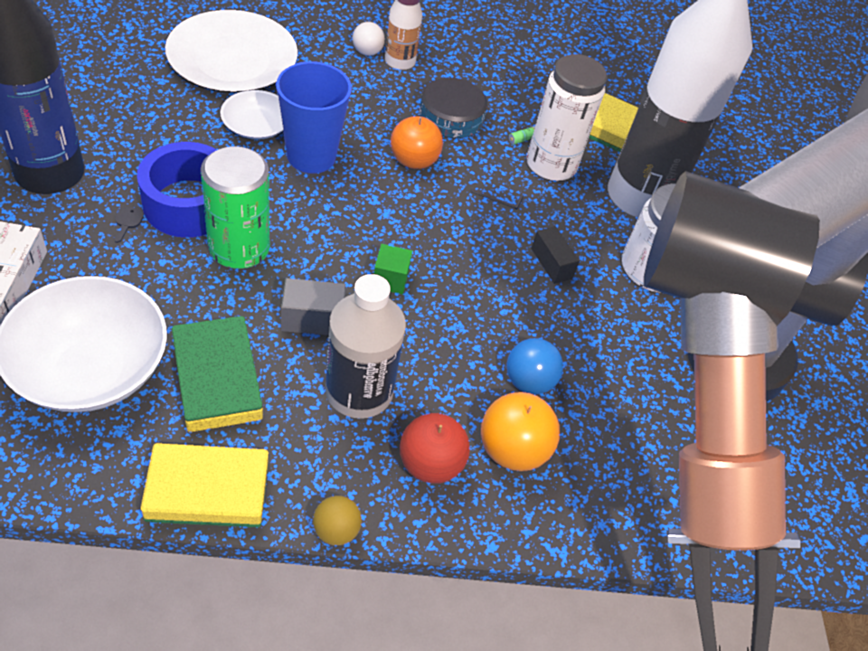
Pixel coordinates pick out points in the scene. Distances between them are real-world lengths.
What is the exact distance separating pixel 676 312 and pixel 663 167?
0.17 metres

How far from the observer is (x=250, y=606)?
5.298 feet

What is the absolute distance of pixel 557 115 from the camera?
1.05 meters

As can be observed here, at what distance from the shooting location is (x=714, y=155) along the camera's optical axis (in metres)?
1.21

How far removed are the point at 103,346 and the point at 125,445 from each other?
0.11m

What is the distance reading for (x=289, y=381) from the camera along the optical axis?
0.91m

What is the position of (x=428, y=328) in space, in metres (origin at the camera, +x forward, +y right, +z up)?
(0.970, -0.006, -0.003)

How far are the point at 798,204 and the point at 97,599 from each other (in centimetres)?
139.7

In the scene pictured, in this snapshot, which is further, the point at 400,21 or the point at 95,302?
the point at 400,21

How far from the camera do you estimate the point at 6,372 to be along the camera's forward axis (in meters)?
0.82

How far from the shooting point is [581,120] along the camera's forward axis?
1.05 metres

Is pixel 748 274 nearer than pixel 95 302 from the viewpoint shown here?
Yes

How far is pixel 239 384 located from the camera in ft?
2.85

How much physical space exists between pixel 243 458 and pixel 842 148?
0.55m

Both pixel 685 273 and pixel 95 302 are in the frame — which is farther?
pixel 95 302

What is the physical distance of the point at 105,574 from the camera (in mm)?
1614

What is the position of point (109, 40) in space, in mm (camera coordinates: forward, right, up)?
(1182, -421, 371)
